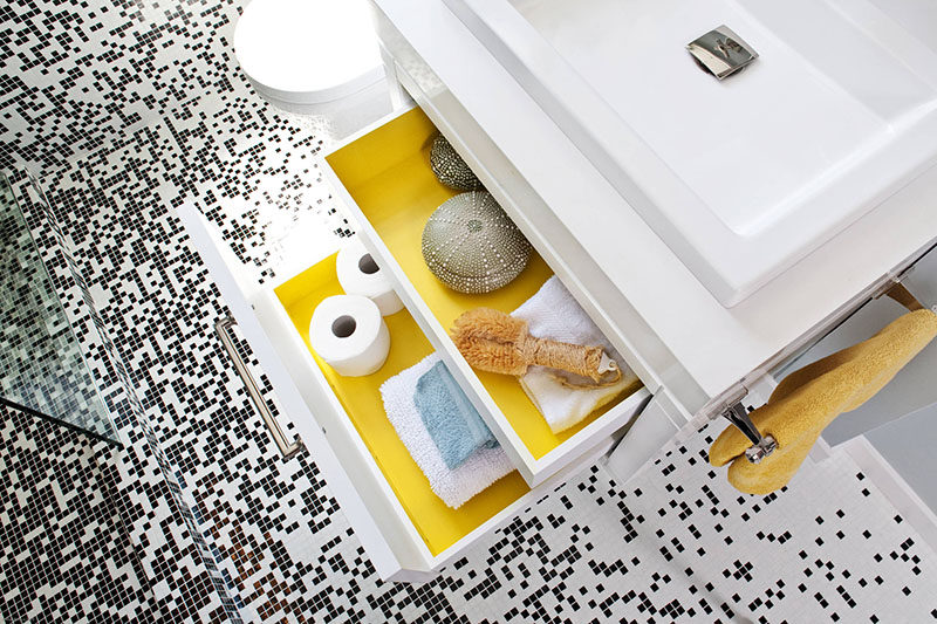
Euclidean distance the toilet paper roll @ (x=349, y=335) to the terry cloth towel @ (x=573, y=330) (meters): 0.37
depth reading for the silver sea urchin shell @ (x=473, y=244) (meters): 1.23
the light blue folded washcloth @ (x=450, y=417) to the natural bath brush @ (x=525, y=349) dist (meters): 0.21
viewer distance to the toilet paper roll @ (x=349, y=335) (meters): 1.38
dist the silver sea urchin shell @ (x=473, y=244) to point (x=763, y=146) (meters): 0.40
